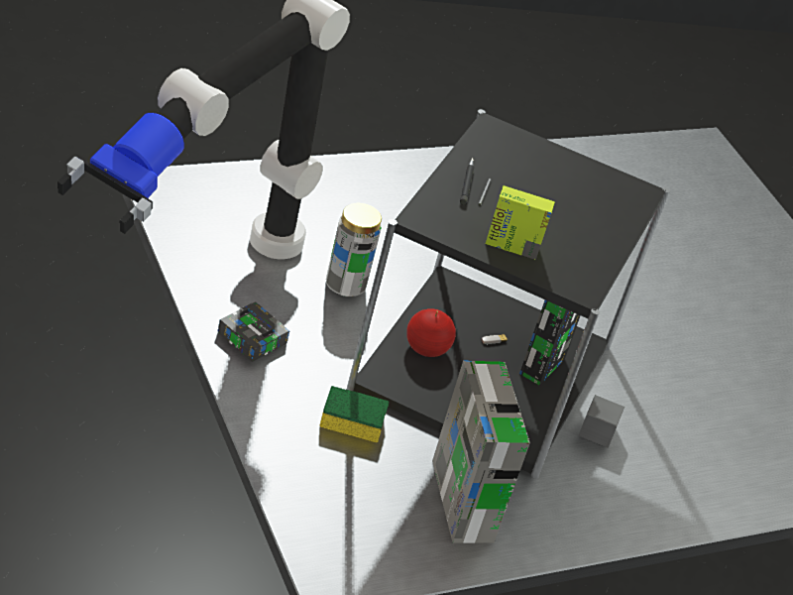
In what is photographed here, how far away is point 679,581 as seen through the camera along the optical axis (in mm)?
3473

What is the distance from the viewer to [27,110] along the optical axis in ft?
13.876

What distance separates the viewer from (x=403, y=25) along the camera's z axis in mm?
4899

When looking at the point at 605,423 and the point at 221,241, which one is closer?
the point at 605,423

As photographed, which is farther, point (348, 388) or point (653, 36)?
point (653, 36)

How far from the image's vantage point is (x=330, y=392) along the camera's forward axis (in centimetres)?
253.8

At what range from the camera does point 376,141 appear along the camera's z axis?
443.3cm

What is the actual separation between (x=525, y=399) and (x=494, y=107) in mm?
2138

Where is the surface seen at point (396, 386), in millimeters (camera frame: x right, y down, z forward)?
(1, 135, 2604)

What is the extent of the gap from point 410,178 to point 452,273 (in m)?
0.281

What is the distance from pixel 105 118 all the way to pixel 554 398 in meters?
1.980

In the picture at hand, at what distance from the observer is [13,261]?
379.9 cm

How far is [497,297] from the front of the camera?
281.4 centimetres

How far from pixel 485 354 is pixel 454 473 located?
0.335 meters

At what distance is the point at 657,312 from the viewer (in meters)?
2.900

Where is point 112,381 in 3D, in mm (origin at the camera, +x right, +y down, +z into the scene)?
(-596, 176, 3578)

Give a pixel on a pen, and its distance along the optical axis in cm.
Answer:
(467, 183), 248.1 cm

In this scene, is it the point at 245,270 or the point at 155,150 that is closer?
the point at 155,150
